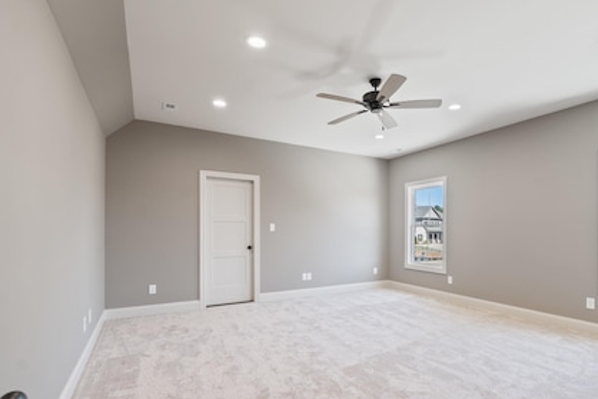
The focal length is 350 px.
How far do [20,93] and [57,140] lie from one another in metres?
0.72

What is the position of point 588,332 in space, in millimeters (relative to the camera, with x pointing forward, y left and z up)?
(3385, -3307, -1520)

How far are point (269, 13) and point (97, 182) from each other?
9.69 ft

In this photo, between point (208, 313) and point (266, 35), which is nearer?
point (266, 35)

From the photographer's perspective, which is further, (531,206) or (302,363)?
(531,206)

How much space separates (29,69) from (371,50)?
2.21m

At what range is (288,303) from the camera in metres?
5.37

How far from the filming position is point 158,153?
16.9ft

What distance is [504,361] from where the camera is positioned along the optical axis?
278 cm

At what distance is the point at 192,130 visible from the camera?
5380 millimetres

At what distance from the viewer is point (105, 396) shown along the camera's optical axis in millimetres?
2615

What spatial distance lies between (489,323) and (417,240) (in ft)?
8.38

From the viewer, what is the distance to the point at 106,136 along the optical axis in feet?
16.2

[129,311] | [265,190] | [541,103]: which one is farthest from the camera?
[265,190]

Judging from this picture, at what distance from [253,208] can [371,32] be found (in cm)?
359

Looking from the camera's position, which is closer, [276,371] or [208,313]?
[276,371]

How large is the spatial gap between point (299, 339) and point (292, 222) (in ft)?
8.30

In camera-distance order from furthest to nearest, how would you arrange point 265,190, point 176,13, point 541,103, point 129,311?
point 265,190
point 129,311
point 541,103
point 176,13

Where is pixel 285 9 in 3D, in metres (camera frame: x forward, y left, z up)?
(2.49, 0.06, 1.29)

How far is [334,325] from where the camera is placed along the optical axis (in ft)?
13.6

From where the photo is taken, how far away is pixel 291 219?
593 centimetres

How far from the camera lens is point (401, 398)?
2.28 meters

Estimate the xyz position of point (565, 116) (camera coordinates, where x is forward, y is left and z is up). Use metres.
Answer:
(3.85, -3.28, 1.02)
